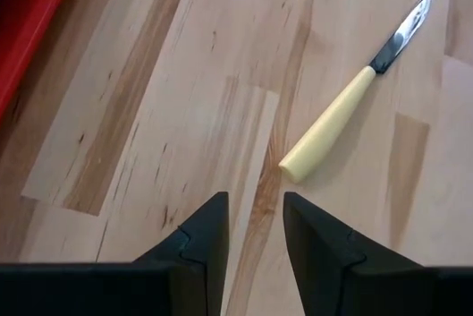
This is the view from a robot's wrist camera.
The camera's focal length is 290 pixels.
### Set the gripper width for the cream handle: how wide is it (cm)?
Roughly 1.8 cm.

